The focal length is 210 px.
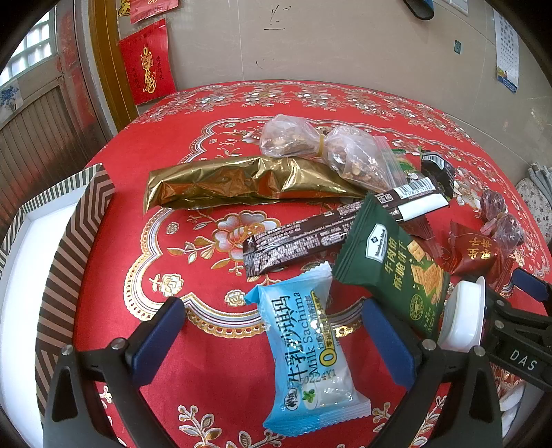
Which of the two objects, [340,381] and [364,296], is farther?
[364,296]

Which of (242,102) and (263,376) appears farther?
(242,102)

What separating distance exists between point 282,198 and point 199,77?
54.9 centimetres

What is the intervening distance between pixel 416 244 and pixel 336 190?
7.0 cm

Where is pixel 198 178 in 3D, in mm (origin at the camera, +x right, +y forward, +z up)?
(-48, 128, 39)

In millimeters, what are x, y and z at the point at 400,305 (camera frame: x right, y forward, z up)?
(62, 86, -33)

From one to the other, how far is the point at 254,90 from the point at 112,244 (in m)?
0.412

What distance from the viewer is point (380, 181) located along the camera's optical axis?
0.126m

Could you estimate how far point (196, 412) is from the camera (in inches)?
3.01

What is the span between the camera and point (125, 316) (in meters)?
0.106

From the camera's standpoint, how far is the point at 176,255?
134 mm

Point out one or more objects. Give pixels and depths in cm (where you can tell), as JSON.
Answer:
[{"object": "light blue sachima packet", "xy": [311, 358], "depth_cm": 7.4}, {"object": "bench", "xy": [145, 165], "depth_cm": 20.7}, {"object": "long dark brown bar wrapper", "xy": [331, 234], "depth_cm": 11.5}, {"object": "striped box", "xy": [69, 248]}, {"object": "crumpled gold foil pack", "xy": [242, 183], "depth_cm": 14.2}, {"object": "green cracker packet", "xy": [393, 265], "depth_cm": 9.2}]

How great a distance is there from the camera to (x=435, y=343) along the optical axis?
0.058 m

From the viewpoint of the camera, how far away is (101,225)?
15.4 centimetres

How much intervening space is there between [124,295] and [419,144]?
0.396m

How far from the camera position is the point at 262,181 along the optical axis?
0.473 ft

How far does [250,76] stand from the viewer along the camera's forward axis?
449 mm

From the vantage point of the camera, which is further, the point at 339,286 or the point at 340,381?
the point at 339,286
